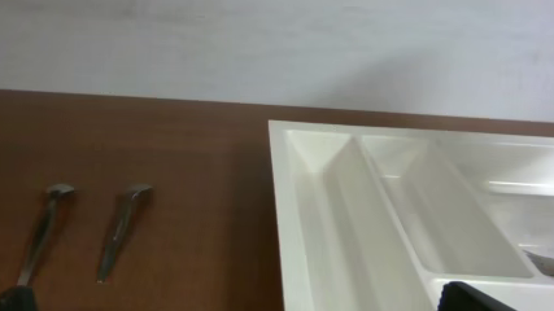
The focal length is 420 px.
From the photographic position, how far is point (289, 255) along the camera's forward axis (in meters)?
0.285

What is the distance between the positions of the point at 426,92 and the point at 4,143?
1.869 feet

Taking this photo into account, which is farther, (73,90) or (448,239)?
(73,90)

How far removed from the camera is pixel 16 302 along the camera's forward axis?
0.269 feet

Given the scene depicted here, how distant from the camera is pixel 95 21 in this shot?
55.3 centimetres

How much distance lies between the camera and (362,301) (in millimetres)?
335

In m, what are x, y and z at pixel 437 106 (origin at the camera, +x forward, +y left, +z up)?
(0.655, -0.240, 0.073)

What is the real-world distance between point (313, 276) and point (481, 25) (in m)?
0.451

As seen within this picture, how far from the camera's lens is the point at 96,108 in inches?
22.22

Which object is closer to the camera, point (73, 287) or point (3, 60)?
point (73, 287)

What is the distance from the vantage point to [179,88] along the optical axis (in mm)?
608

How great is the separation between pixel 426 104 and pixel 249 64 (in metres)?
0.272

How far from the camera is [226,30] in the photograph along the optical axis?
576 millimetres

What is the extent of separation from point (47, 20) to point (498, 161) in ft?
1.932

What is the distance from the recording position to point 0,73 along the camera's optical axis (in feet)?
1.876

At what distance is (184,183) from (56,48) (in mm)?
306

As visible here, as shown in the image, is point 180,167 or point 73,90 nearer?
point 180,167

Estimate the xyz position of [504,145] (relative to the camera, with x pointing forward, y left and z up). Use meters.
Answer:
(0.472, -0.243, 0.010)

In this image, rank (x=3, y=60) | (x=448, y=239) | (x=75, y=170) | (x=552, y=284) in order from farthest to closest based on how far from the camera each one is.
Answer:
(x=3, y=60)
(x=75, y=170)
(x=448, y=239)
(x=552, y=284)

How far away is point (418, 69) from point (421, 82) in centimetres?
2.1

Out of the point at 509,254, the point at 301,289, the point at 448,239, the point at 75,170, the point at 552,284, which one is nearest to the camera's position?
the point at 301,289

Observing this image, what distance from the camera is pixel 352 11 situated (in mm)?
578

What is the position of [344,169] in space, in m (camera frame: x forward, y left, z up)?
(0.458, -0.071, -0.015)
